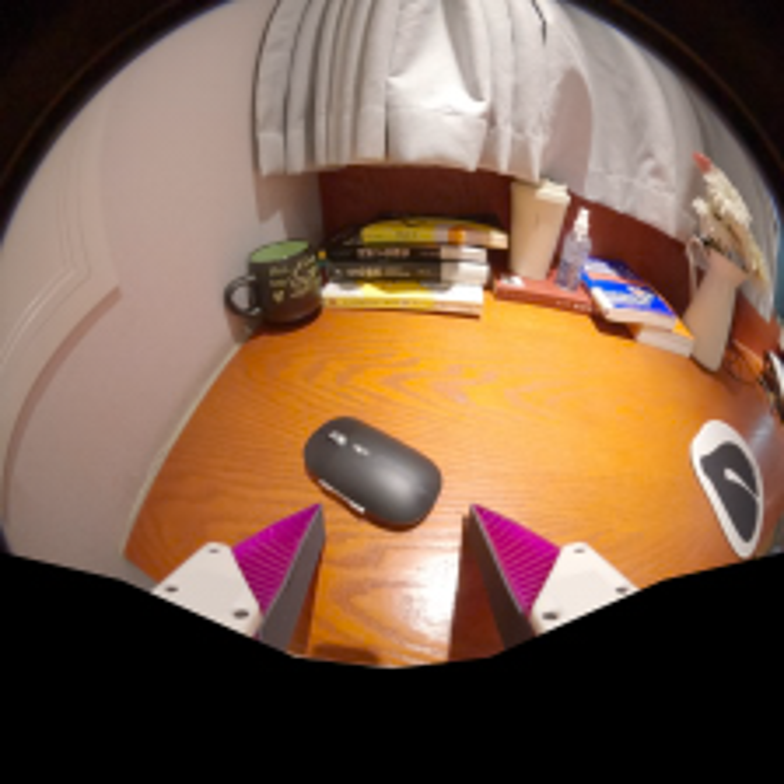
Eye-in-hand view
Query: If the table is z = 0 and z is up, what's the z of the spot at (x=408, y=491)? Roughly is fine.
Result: about 26 mm
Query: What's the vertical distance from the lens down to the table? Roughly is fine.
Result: about 203 mm
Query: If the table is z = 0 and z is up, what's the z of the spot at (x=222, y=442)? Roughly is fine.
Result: about 0 mm
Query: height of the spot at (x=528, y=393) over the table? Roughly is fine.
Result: about 0 mm
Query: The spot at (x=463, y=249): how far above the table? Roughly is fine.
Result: about 74 mm
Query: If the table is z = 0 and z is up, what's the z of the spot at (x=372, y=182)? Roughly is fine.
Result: about 148 mm
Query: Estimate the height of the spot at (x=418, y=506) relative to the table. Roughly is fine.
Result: about 21 mm
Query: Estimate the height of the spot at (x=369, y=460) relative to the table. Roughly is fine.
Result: about 30 mm
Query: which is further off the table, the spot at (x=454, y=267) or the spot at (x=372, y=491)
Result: the spot at (x=454, y=267)
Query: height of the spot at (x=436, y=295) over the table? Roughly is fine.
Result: about 25 mm
